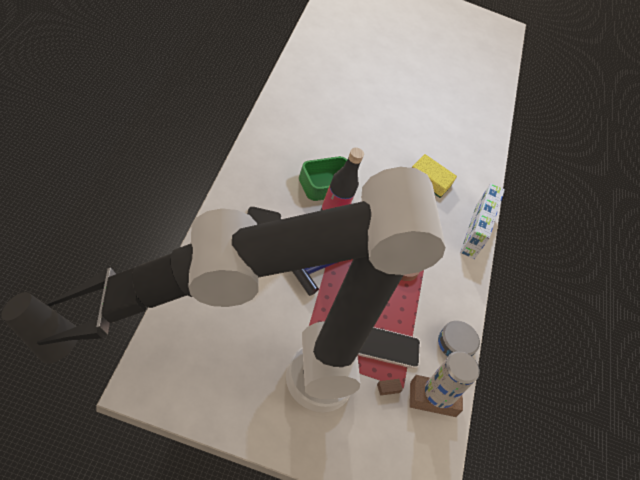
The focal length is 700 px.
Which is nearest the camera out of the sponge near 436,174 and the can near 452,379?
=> the can
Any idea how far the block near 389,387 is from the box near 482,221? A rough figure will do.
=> 48 cm
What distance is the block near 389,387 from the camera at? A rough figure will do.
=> 139 cm
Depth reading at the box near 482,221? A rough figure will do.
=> 163 cm
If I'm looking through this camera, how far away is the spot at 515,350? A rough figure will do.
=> 238 cm
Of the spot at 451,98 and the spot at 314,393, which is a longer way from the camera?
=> the spot at 451,98
